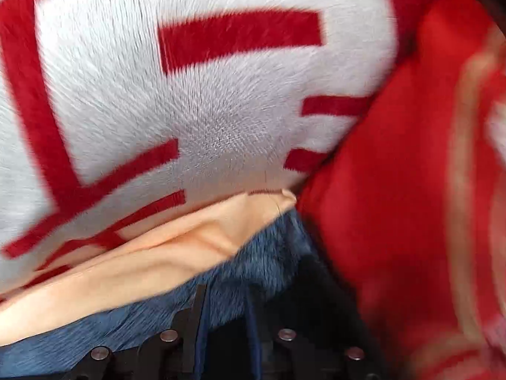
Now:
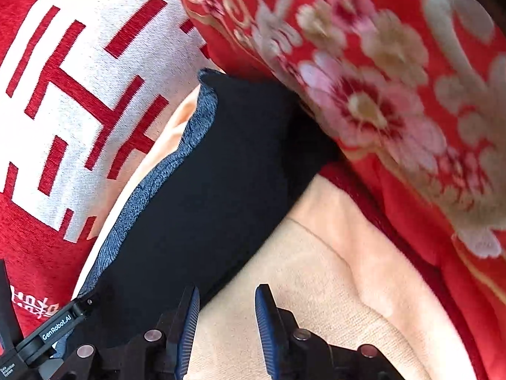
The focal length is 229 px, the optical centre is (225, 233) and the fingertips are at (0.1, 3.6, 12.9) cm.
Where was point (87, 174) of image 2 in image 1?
[5, 261]
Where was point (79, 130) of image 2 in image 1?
[9, 195]
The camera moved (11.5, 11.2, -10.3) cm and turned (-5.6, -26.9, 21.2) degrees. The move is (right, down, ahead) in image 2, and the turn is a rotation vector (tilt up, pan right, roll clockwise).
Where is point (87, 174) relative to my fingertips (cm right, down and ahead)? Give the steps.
In image 1: (5, 261)
Lens distortion: too large to triangulate
Estimated depth ≈ 21.7 cm
Right of the camera ≈ -15.5 cm
Down from the camera ≈ -6.6 cm
Offset = (right, down, depth) − fingertips = (-15.5, -6.6, 21.7) − (0.1, 3.6, 12.9) = (-15.6, -10.2, 8.8) cm
Between the fingers? no
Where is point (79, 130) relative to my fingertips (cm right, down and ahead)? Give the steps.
In image 1: (9, 195)
Lens distortion: too large to triangulate
Estimated depth ≈ 18.2 cm
Right of the camera ≈ -15.1 cm
Down from the camera ≈ -10.6 cm
Offset = (right, down, depth) − fingertips = (-15.1, -10.6, 18.2) − (0.1, 3.6, 12.9) = (-15.2, -14.2, 5.3) cm
Between the fingers? no
